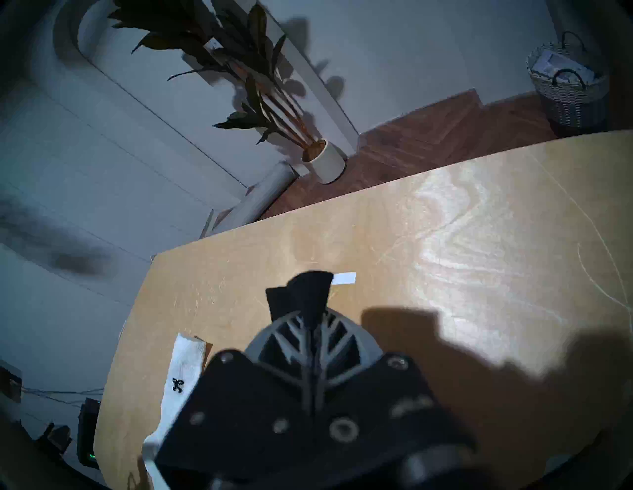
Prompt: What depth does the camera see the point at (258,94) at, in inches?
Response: Approximately 46.5 inches.

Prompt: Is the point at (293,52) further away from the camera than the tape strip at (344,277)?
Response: Yes.

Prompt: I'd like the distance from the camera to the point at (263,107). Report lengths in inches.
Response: Approximately 48.8 inches.

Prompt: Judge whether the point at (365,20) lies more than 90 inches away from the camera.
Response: No.

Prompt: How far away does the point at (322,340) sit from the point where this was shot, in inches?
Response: Approximately 3.4 inches.

